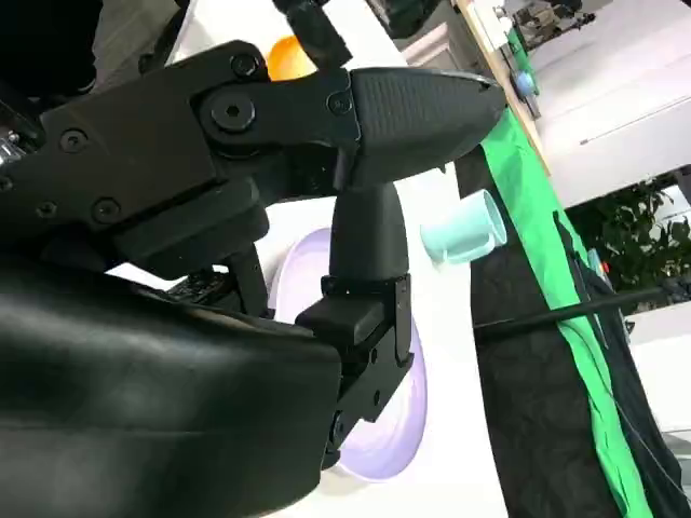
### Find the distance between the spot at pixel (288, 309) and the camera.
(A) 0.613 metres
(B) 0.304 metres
(B)

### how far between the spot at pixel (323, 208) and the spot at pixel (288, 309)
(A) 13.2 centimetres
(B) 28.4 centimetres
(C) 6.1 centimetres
(A)

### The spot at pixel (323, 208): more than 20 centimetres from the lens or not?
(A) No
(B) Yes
(B)

